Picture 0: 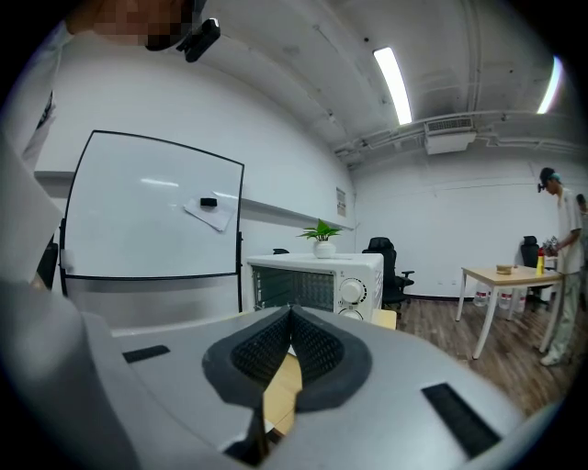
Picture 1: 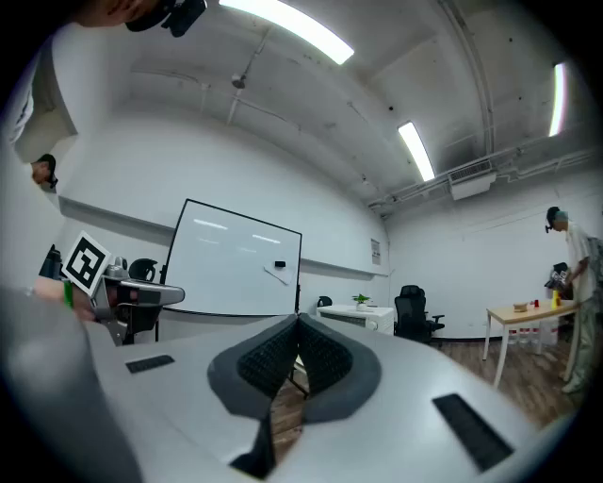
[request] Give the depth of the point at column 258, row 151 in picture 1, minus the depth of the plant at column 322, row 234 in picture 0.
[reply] 128 cm
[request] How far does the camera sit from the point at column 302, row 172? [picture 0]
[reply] 175 cm
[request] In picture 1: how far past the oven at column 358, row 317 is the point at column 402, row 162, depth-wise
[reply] 133 cm
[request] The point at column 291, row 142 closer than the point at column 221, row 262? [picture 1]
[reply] Nope
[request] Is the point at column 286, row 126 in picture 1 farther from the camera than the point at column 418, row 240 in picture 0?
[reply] Nope
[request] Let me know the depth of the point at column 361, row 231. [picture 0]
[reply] 284 cm
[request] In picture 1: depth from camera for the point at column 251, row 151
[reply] 156 cm
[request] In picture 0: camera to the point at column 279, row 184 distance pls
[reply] 147 cm
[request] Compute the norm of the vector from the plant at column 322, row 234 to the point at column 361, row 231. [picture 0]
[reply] 286 cm
